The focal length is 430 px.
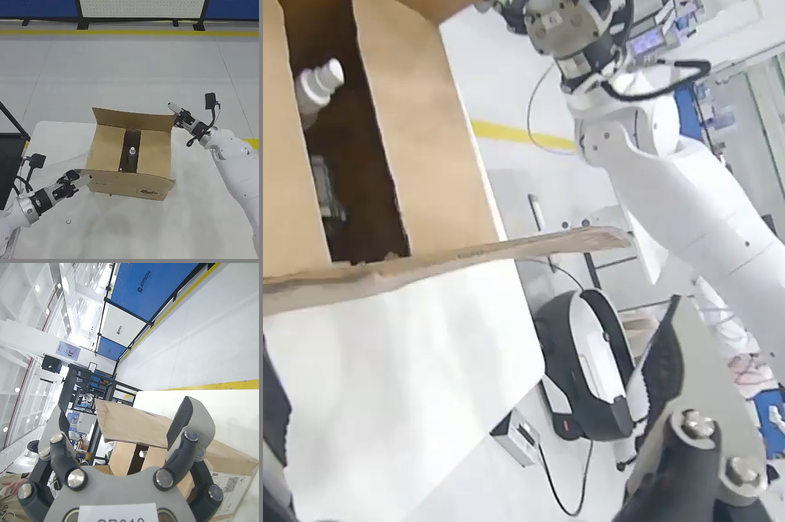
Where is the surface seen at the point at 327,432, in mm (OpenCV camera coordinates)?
(-178, 159, 366)

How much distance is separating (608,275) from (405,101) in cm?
315.4

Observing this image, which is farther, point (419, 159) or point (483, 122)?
point (483, 122)

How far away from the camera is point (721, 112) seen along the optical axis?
8.205 metres

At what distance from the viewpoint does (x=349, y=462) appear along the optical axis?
0.377 metres

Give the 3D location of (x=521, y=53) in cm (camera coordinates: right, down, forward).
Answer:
(-2.3, -159.3, 337.7)

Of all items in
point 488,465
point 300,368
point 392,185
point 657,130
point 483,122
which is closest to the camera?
point 392,185

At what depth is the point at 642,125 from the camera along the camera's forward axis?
0.475m

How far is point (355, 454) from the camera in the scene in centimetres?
38.7

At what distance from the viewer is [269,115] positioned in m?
0.214

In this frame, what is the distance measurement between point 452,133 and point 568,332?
1661mm

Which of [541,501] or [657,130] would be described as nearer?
[657,130]

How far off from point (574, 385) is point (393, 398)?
63.19 inches

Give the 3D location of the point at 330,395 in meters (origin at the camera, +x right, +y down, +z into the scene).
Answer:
(-0.181, 0.128, 0.380)

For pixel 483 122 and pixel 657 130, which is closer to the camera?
pixel 657 130

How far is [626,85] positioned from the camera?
0.453 meters

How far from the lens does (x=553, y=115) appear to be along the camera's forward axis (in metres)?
3.708

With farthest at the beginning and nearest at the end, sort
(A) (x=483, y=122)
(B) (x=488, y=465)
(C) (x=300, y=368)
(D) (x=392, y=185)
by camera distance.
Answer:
1. (A) (x=483, y=122)
2. (B) (x=488, y=465)
3. (C) (x=300, y=368)
4. (D) (x=392, y=185)

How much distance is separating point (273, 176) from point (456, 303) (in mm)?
430

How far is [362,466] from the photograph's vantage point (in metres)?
0.391

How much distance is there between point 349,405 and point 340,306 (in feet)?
0.327

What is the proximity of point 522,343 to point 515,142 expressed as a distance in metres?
2.168

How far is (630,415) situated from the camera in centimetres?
212.7
